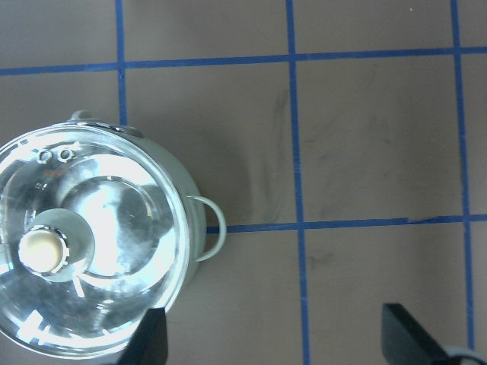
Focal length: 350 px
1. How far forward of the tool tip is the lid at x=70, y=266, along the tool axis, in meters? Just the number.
0.169
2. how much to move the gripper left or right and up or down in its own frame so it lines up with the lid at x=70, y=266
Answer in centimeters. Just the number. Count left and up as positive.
17.7, -3.6
